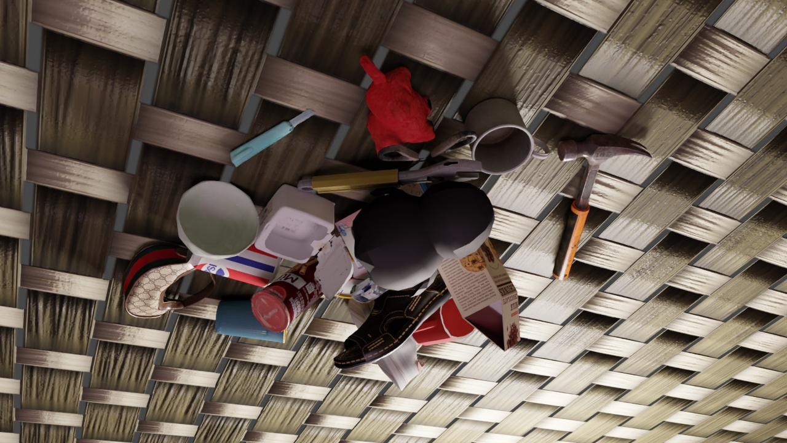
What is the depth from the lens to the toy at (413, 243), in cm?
76.0
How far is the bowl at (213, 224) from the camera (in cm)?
81.7
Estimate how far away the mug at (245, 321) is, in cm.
101.4
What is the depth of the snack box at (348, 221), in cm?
86.8
